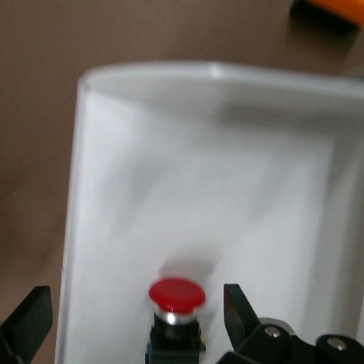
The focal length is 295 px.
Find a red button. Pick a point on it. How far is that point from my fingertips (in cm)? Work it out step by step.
Where the fingertips would meet: pixel (138, 289), depth ≈ 16.4 cm
Red button: pixel (177, 303), depth ≈ 23.9 cm
Forward = object depth - fingertip depth = 23.9 - 16.4 = 7.5 cm
Right of the fingertips ≈ 2.7 cm
Down from the fingertips ≈ 3.9 cm
Straight-line distance = sqrt(forward^2 + right^2 + down^2) = sqrt(7.5^2 + 2.7^2 + 3.9^2) = 8.9 cm
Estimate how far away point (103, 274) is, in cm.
24.8
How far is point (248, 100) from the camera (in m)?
0.22
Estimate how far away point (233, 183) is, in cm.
26.0
